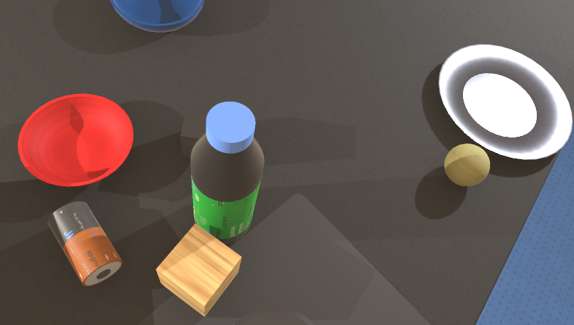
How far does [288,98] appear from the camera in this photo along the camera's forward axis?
0.49 m

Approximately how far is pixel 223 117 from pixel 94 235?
164 millimetres

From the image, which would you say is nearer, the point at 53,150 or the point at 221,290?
the point at 221,290

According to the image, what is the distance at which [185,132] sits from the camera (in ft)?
1.33

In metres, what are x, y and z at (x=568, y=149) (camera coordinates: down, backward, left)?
(-0.048, -1.749, -1.073)

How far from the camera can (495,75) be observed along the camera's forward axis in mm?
550

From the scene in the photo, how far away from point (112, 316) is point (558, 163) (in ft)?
5.83

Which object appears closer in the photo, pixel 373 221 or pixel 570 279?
pixel 373 221

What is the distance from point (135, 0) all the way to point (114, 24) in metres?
0.04

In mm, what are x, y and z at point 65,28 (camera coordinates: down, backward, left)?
(-143, -490, 237)

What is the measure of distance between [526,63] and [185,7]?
0.41 meters

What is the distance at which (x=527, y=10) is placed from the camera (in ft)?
2.04

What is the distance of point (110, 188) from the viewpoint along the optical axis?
1.358 feet

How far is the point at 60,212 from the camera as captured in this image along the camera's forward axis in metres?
0.36

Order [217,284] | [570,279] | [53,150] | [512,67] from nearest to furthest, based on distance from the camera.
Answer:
1. [217,284]
2. [53,150]
3. [512,67]
4. [570,279]

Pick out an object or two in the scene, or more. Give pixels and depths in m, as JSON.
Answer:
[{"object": "ball", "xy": [467, 164], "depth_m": 0.440}, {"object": "bottle", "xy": [226, 172], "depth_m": 0.297}, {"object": "bowl", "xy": [75, 140], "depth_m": 0.426}, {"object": "block", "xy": [199, 269], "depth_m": 0.346}]

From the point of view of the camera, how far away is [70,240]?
0.36 metres

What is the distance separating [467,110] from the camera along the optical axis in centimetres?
51.7
